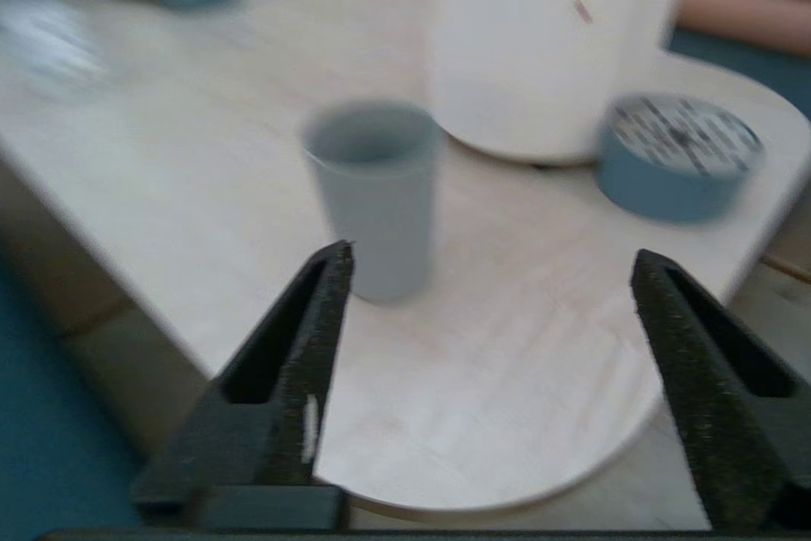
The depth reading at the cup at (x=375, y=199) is 11.7 inches.
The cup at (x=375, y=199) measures 3.0 inches across.
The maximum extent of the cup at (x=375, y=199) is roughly 5.4 inches.
